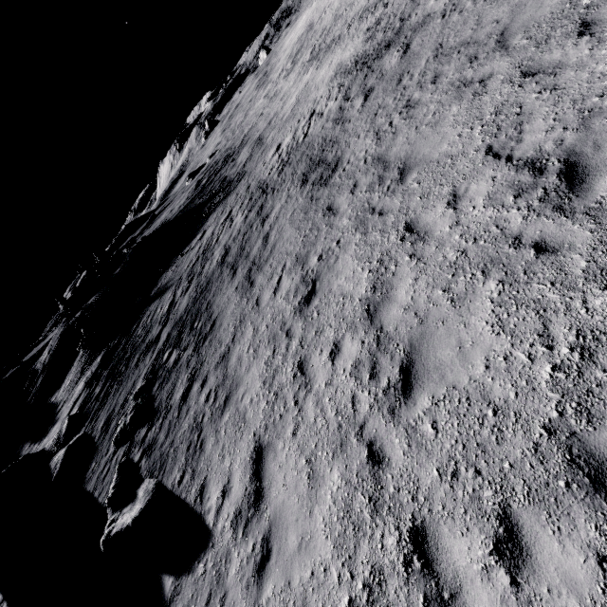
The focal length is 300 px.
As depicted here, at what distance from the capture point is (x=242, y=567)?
5.73 m

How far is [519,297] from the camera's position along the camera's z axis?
4.49 meters

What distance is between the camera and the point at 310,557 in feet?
15.9

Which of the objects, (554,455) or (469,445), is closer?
(554,455)

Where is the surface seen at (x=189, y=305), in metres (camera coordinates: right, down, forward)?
(-5.91, 0.12, 15.69)

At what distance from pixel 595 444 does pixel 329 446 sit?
147 inches

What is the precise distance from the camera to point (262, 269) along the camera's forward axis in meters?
11.9

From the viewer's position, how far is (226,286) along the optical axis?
13547 mm

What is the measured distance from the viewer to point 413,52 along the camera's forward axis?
11.7m

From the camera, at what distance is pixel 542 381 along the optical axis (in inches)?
149

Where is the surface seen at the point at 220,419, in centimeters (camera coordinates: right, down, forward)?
(-239, 334, 873)

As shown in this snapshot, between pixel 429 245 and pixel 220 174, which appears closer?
pixel 429 245

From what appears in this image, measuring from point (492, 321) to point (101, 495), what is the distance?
46.3ft

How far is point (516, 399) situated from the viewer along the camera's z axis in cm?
390

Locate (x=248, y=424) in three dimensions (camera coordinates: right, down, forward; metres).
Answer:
(-1.41, 3.08, 7.73)

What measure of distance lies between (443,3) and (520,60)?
779cm

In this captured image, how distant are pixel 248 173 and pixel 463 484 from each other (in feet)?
75.2

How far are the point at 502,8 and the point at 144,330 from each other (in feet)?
69.4

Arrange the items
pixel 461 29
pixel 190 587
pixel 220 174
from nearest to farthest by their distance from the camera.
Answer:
pixel 190 587 → pixel 461 29 → pixel 220 174

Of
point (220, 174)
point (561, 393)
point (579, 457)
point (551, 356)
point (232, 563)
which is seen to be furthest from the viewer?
point (220, 174)

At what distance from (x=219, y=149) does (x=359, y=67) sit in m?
47.6

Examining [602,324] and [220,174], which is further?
[220,174]

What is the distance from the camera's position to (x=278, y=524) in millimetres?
5609
